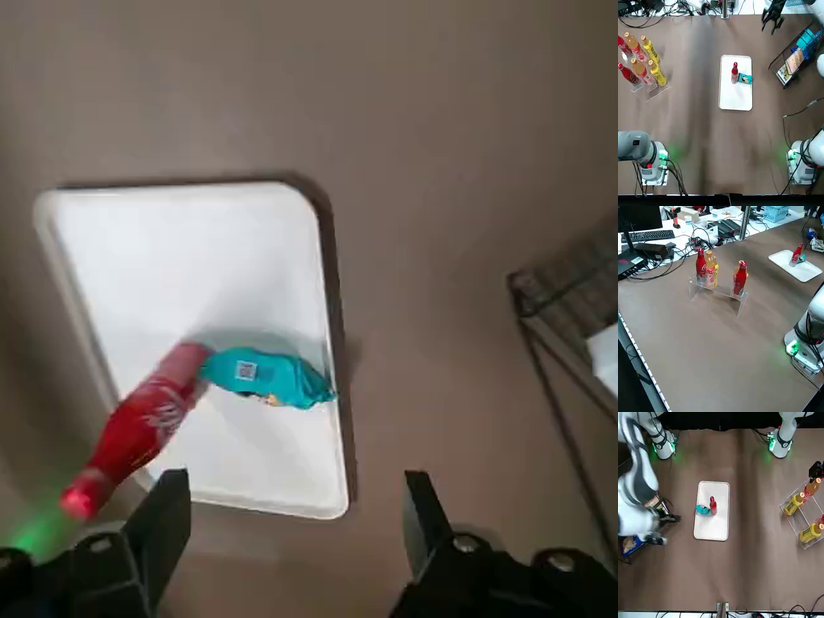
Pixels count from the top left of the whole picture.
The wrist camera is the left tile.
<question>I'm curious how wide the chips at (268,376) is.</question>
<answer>Measured across, the chips at (268,376) comes to 0.039 meters.</answer>
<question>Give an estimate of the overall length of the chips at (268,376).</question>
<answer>Along its longest axis, the chips at (268,376) measures 0.122 meters.</answer>
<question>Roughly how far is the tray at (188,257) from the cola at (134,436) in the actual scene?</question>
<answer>The distance from the tray at (188,257) to the cola at (134,436) is 0.159 meters.</answer>
